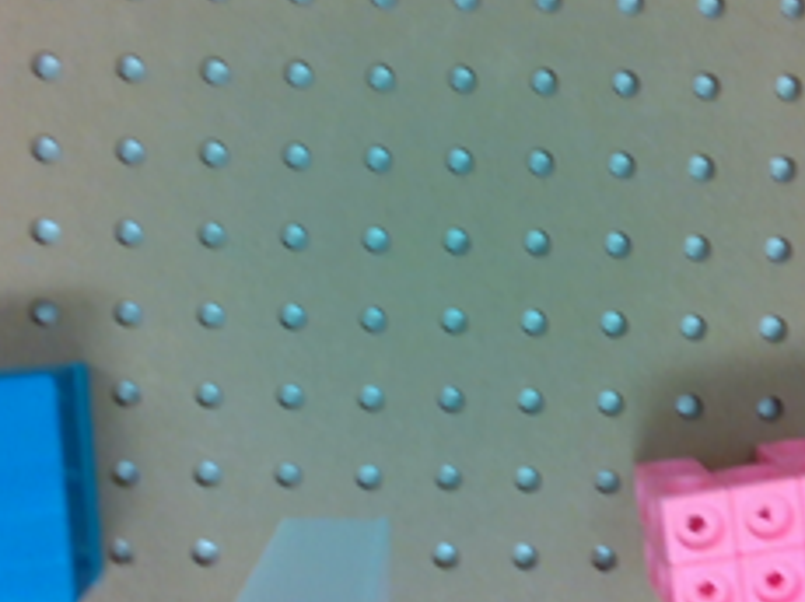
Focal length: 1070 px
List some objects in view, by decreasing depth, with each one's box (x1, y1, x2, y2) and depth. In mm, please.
1. pink toy block: [634, 458, 710, 525]; 331 mm
2. pink toy block: [648, 476, 735, 567]; 307 mm
3. pink toy block: [718, 462, 805, 553]; 305 mm

